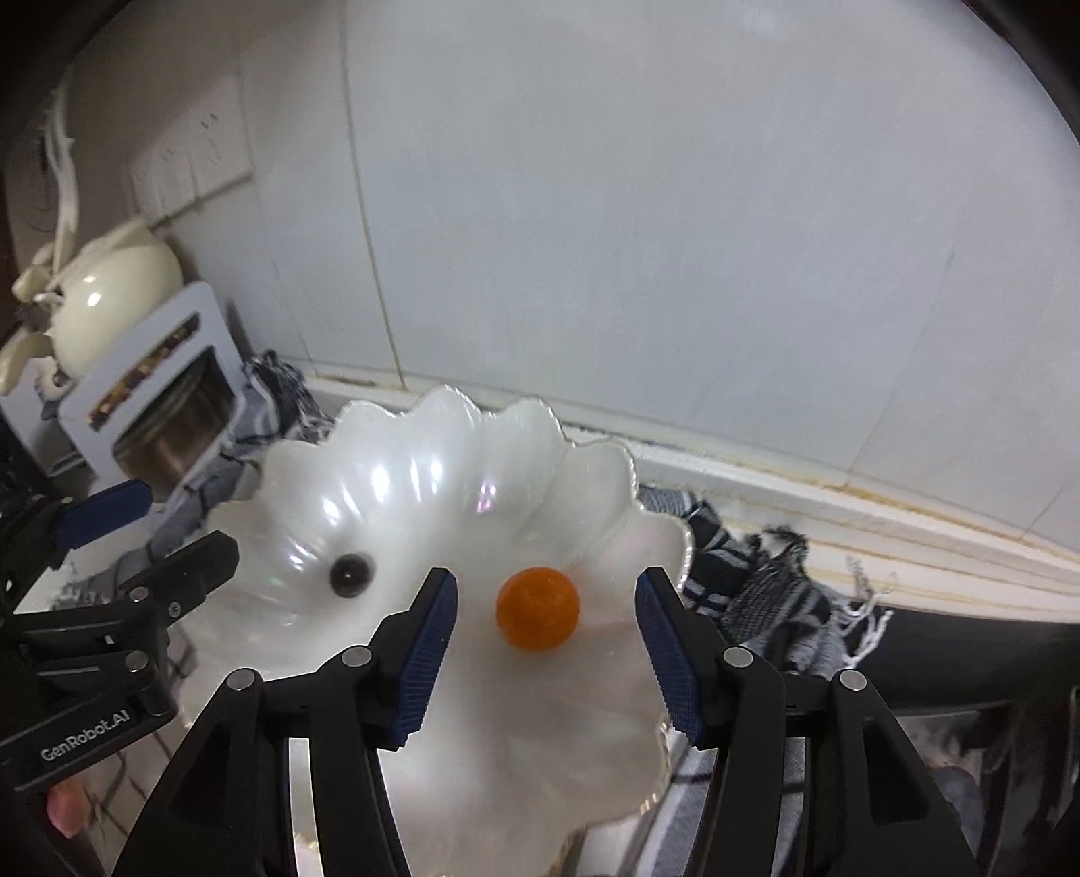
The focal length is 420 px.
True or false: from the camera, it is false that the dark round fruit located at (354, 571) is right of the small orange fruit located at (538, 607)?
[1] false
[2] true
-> 2
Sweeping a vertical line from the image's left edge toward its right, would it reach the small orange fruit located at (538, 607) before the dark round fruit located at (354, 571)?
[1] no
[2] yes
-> 1
